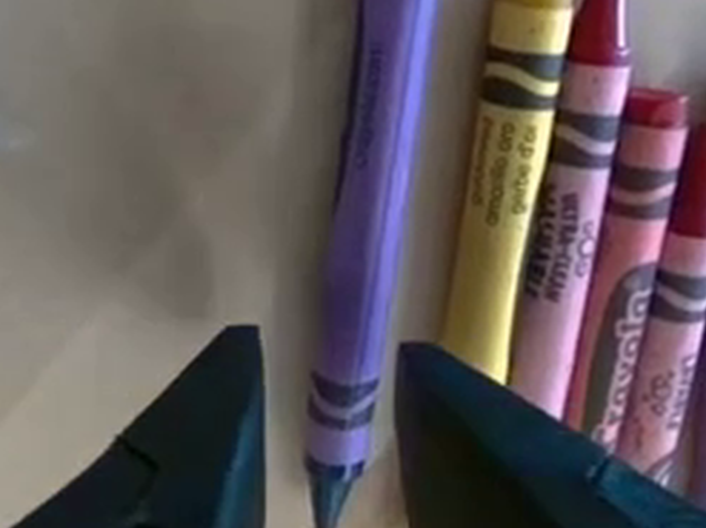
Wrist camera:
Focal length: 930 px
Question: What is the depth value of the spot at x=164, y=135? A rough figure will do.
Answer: 10cm

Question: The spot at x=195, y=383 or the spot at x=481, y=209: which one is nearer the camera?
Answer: the spot at x=195, y=383

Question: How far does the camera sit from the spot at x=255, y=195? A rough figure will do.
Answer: 11cm

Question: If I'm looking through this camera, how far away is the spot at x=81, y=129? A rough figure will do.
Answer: 10cm

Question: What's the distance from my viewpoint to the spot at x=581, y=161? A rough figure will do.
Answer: 11cm

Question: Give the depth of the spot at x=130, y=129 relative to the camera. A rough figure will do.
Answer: 10cm

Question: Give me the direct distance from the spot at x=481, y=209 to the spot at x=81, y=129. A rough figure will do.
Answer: 5cm

